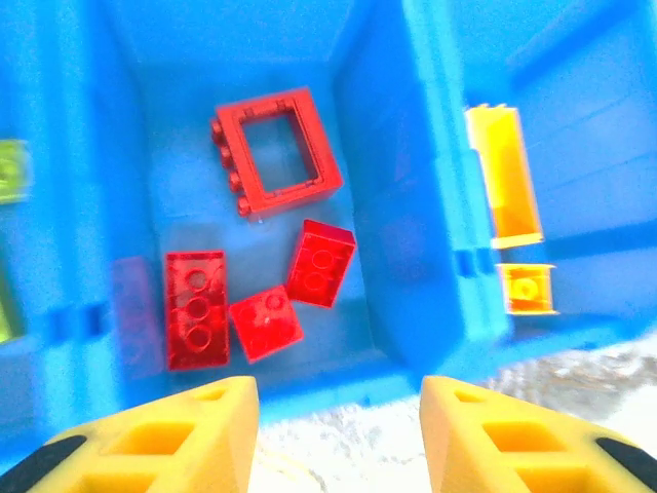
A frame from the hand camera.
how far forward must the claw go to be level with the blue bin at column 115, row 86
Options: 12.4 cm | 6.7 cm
12.4 cm
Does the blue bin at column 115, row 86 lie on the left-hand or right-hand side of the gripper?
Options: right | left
left
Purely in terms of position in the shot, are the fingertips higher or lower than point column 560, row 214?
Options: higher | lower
lower
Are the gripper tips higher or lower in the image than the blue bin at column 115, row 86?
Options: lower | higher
lower
